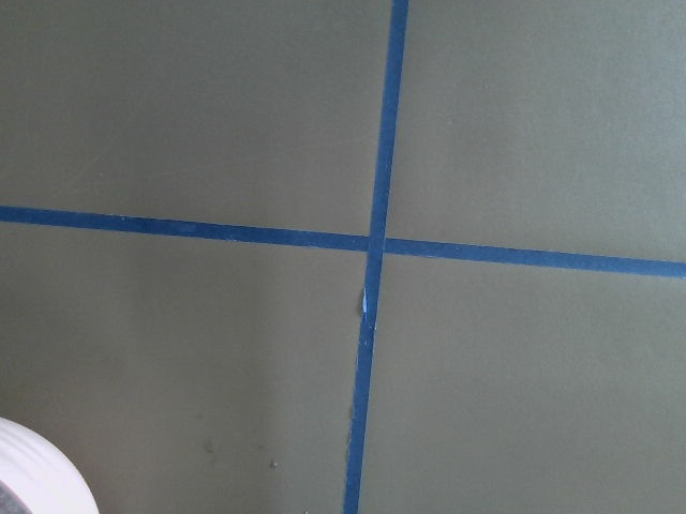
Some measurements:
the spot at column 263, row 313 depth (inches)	12.6
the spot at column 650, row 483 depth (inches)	13.2
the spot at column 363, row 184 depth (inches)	12.4
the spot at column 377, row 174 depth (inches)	12.4
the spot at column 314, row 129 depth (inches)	12.3
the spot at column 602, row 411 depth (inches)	13.0
